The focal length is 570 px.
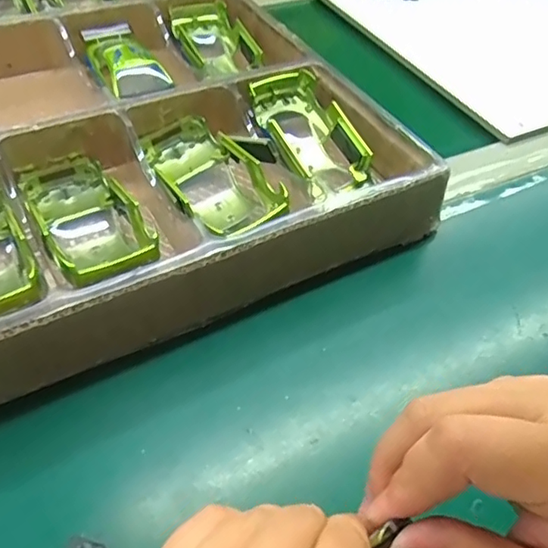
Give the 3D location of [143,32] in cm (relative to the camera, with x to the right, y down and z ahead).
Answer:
(-11.0, -20.4, 47.7)

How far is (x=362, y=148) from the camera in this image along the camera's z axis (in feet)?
1.276

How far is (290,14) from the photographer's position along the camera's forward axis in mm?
633

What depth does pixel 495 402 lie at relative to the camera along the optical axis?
15.9cm

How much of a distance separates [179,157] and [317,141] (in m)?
0.101

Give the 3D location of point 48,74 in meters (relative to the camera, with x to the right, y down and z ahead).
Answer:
(-0.189, -0.167, 0.475)

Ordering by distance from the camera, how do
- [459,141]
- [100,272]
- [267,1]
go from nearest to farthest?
[100,272] < [459,141] < [267,1]

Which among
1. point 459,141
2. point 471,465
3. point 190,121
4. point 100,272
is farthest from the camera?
point 459,141

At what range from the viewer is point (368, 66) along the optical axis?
0.568 m

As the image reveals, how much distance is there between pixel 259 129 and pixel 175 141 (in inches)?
2.44

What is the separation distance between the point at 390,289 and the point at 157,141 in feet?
0.631

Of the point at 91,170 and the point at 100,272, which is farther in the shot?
the point at 91,170

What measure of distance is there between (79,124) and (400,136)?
212 mm

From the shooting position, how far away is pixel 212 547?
0.152m

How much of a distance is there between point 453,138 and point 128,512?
0.414m

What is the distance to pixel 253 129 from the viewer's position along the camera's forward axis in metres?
0.395

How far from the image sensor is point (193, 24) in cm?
50.9

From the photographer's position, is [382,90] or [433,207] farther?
[382,90]

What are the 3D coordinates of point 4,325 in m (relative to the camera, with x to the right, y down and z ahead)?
(-0.123, 0.024, 0.258)

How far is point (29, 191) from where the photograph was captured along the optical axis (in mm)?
369

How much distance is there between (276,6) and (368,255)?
0.395m

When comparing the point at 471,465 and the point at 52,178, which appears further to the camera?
the point at 52,178

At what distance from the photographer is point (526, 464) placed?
0.144m
